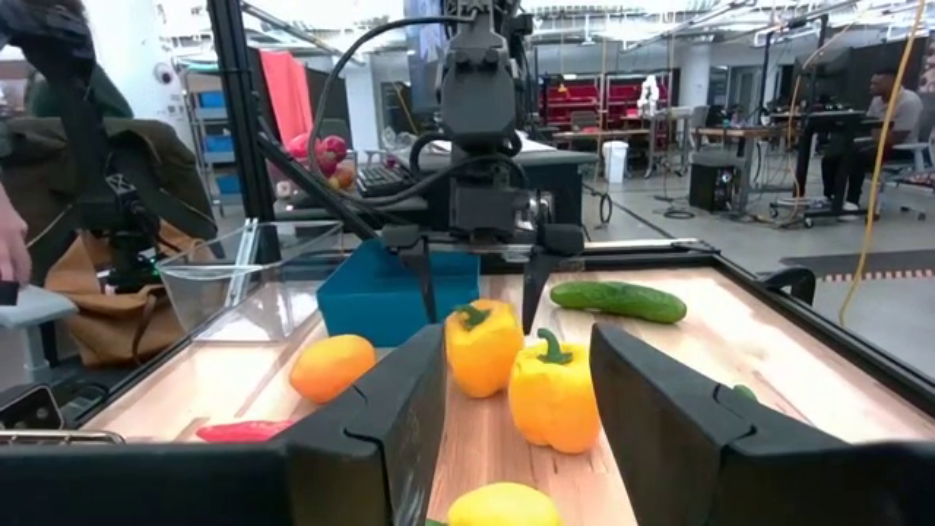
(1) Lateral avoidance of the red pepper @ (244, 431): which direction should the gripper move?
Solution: right
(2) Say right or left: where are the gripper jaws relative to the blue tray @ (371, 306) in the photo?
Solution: right
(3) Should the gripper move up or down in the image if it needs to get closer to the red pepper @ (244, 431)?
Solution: down
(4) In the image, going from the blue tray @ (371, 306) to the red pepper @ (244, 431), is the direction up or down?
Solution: down
